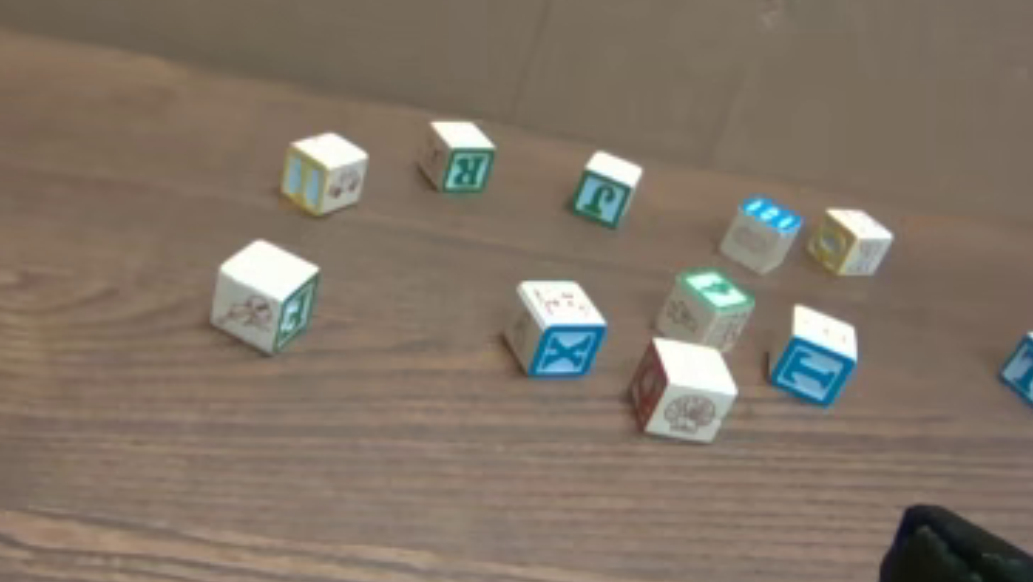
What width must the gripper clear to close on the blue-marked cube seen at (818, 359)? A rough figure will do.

About 3 cm, judging by the image.

